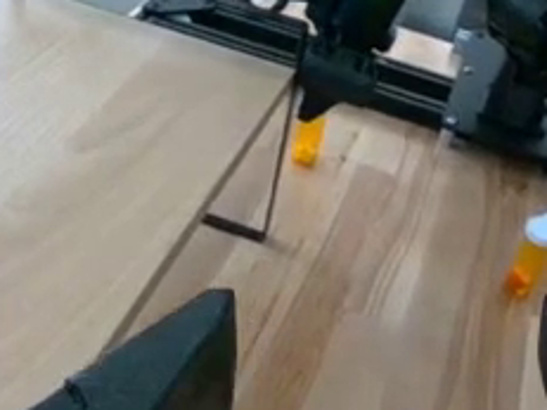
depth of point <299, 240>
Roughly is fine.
around 582 mm
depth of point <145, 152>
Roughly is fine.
around 400 mm
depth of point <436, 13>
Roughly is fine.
around 2489 mm
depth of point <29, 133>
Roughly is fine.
around 399 mm
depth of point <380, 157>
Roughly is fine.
around 675 mm
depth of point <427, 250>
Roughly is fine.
around 593 mm
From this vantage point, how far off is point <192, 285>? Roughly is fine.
around 535 mm
